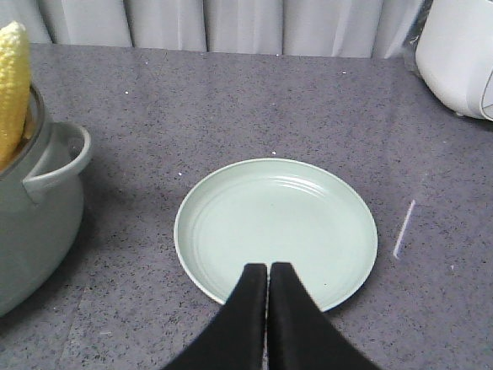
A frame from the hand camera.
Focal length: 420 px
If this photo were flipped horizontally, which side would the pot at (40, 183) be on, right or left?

right

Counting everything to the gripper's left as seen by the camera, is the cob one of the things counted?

yes

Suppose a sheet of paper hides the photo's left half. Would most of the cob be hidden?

yes

